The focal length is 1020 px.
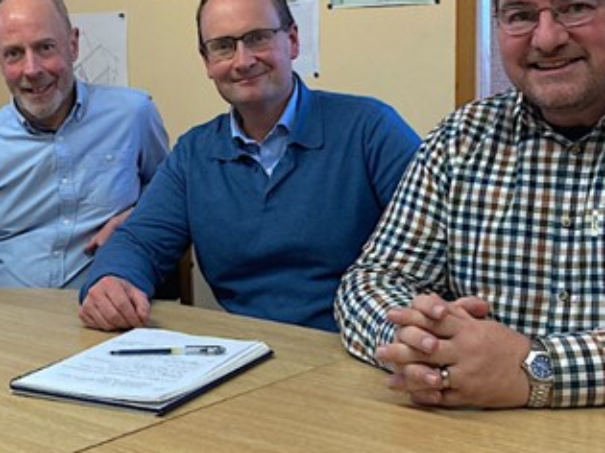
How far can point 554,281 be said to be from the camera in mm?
1452

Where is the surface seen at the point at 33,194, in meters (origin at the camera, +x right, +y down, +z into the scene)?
(-0.63, -0.07, 2.37)

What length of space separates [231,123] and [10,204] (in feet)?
2.20

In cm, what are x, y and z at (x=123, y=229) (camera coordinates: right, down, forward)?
(-34, 1, 192)

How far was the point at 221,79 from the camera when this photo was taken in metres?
1.99

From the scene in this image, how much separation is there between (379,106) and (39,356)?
2.77ft

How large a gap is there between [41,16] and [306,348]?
1.25 m

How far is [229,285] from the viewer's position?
1.96 meters

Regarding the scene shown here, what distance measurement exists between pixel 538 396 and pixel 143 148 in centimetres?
147

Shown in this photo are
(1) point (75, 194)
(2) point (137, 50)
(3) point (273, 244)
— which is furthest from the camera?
(2) point (137, 50)

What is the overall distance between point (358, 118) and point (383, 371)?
0.70 m

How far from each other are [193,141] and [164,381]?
832 millimetres

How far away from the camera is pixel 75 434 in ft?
3.64

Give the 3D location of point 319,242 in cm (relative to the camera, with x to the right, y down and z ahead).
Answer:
(3, 3, 187)

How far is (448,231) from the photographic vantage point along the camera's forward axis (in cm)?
155

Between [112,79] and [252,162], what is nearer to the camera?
[252,162]

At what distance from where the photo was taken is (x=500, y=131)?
153 cm

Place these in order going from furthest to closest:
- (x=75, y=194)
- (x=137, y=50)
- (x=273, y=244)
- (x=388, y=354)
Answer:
(x=137, y=50), (x=75, y=194), (x=273, y=244), (x=388, y=354)

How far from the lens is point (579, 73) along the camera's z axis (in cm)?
141

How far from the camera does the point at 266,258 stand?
1897mm

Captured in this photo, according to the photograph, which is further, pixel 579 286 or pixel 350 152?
pixel 350 152

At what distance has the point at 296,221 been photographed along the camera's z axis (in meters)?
1.88

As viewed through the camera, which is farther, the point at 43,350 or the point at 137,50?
the point at 137,50
